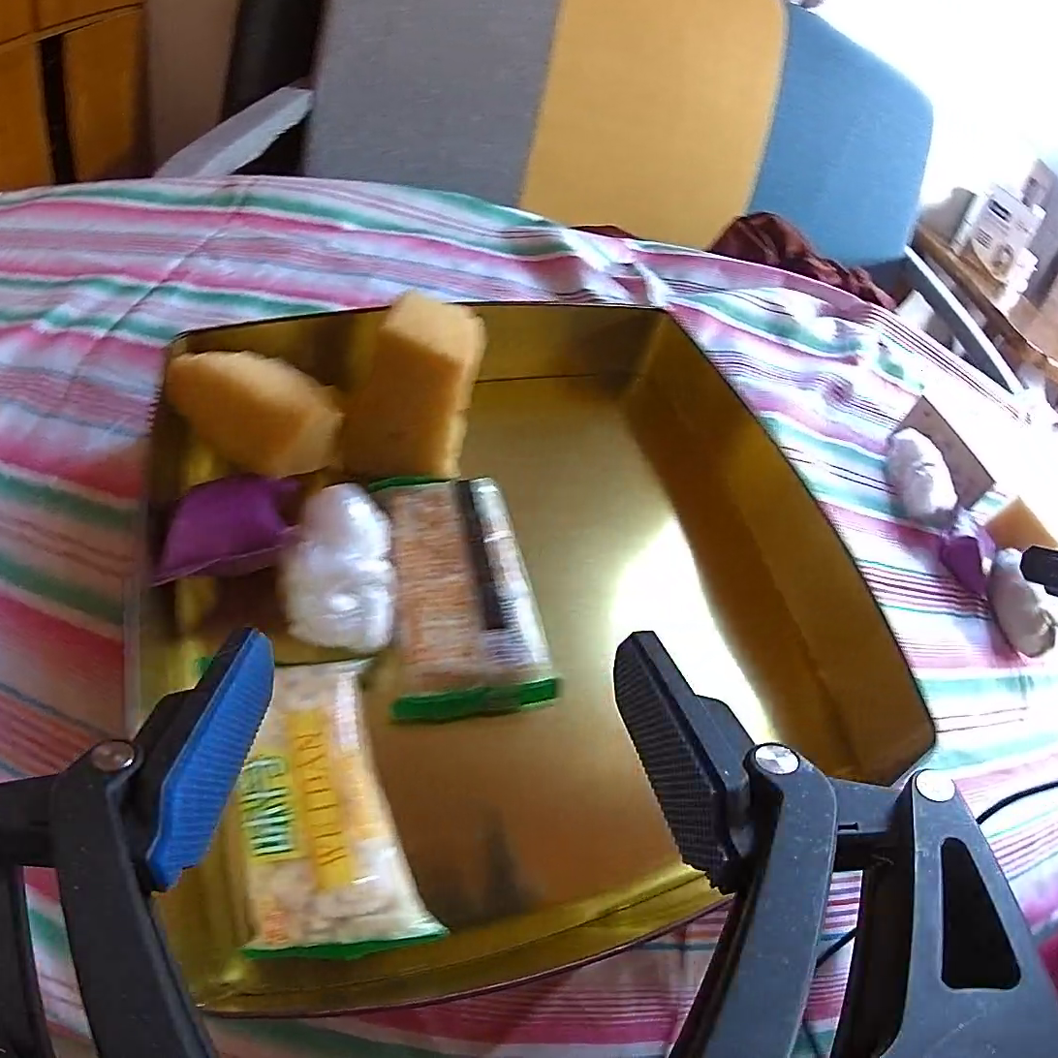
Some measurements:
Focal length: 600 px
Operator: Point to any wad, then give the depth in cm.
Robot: [340, 575], 20.3 centimeters
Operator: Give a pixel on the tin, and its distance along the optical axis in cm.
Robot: [786, 456], 24.8 centimeters
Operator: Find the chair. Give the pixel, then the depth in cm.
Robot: [640, 59], 73.4 centimeters
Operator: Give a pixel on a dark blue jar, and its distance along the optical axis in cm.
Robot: I can't tell, because I don't see any dark blue jar.
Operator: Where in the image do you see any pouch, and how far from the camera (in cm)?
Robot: [224, 531], 21.3 centimeters
